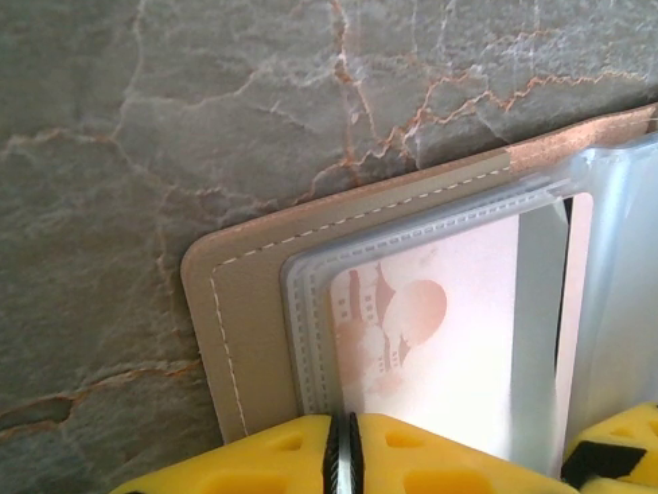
[request] Can you tell how far the pink card at pixel [451, 335] is from the camera?
A) 5.2 centimetres
B) 9.7 centimetres
[reply] B
[request] Depth estimate for point [571, 321], please.
A) 55.3 centimetres
B) 25.4 centimetres
C) 11.6 centimetres
[reply] C
[request] How much distance lies between the pink card at pixel [451, 335] and point [634, 345], point to point?
A) 5.5 centimetres
B) 11.0 centimetres
C) 7.8 centimetres
D) 15.4 centimetres
[reply] C
[request] So is point [655, 104] further from the camera than 6 centimetres, would you say?
A) Yes
B) No
[reply] A
[request] Of the two, point [634, 345] and point [94, 421], which one is farther back?
A) point [94, 421]
B) point [634, 345]
[reply] B
[request] Measure how far point [380, 447] and point [94, 421] are from each other.
A) 2.3 centimetres
B) 4.1 centimetres
[reply] B
[request] Depth estimate for point [32, 281], please.
A) 20.2 centimetres
B) 11.3 centimetres
C) 36.0 centimetres
D) 6.3 centimetres
[reply] D
